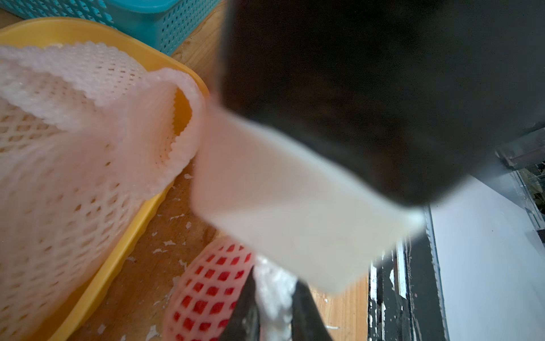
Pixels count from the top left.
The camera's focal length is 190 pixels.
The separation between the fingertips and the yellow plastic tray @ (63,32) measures 0.266 metres.
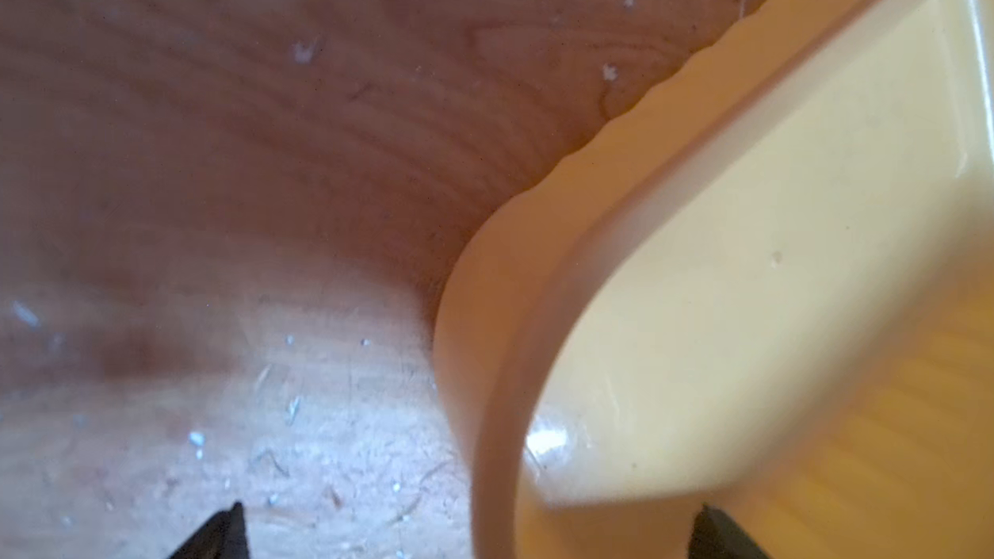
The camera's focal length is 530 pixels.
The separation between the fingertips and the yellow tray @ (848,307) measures 0.170 metres.
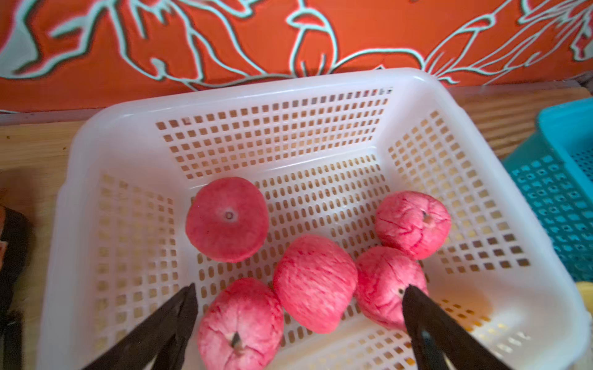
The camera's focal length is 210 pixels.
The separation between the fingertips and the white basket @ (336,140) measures 0.211 metres.
